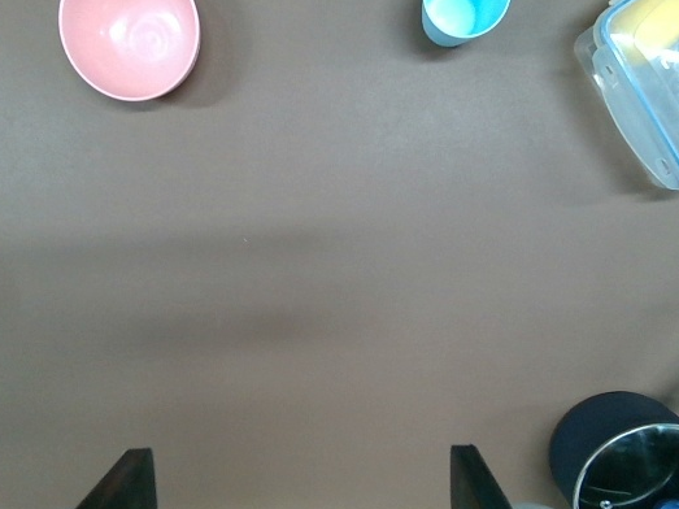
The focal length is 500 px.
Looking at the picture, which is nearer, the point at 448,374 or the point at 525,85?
the point at 525,85

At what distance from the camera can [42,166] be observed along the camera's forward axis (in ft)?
1.825

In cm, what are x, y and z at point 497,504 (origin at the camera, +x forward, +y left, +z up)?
(11.4, -3.7, -5.8)

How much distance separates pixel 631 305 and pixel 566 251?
101mm

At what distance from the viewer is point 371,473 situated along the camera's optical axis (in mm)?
612

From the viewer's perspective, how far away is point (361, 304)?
1.882ft

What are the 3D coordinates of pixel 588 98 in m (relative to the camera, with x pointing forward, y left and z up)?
(0.527, -0.261, 0.163)

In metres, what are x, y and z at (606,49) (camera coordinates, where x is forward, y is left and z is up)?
(0.455, -0.241, 0.184)

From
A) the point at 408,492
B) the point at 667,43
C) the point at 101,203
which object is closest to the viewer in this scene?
the point at 667,43

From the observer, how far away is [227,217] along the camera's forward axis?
0.561 metres

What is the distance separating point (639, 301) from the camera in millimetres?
563

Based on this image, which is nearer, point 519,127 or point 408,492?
point 519,127

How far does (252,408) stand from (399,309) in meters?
0.214

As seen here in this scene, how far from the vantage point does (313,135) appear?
542mm

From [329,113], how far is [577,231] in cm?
30.0

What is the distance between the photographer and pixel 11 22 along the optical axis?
0.530m

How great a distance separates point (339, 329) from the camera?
1.901ft

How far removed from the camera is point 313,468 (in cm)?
61.3

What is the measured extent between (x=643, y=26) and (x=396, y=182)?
26.4 cm

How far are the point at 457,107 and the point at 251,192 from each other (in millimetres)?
239

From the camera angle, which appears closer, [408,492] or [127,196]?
[127,196]

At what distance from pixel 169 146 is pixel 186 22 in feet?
0.412

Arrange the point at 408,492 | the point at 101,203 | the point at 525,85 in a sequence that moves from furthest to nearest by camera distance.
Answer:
1. the point at 408,492
2. the point at 101,203
3. the point at 525,85
